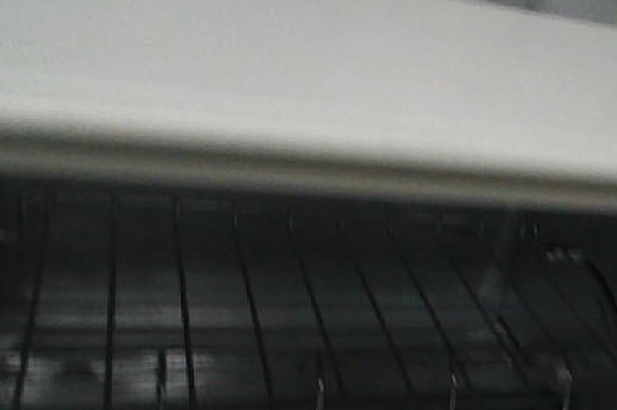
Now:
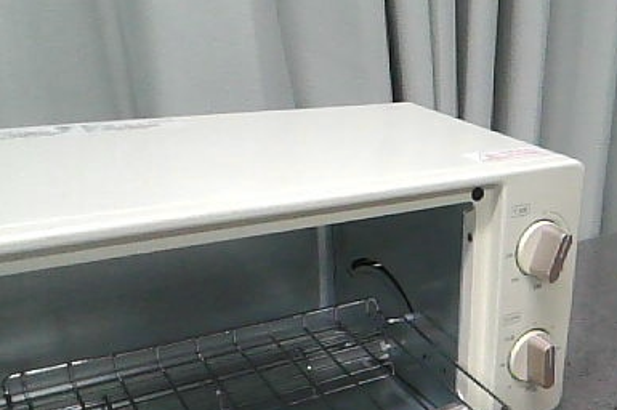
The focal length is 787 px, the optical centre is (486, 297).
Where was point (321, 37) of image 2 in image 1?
out of view
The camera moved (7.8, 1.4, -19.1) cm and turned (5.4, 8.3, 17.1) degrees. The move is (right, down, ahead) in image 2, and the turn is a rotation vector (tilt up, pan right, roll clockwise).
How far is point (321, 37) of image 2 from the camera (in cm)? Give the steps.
Match in image 1: out of view, so can't triangulate
Depth by eye: about 67.6 cm
